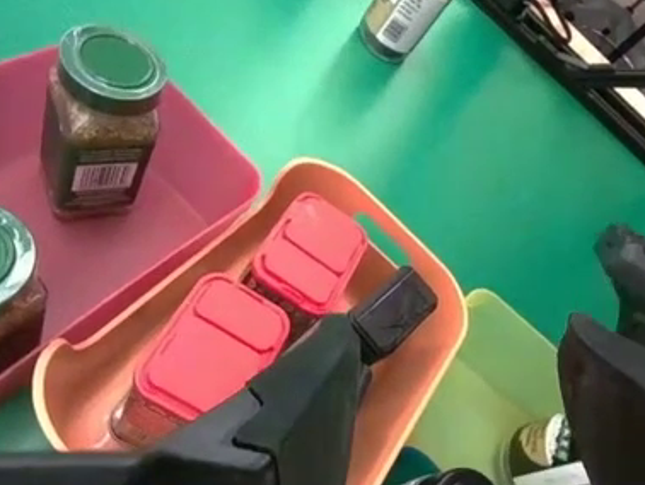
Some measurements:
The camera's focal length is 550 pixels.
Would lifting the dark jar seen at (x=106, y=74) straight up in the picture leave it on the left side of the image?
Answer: yes
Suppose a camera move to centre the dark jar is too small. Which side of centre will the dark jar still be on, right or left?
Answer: left
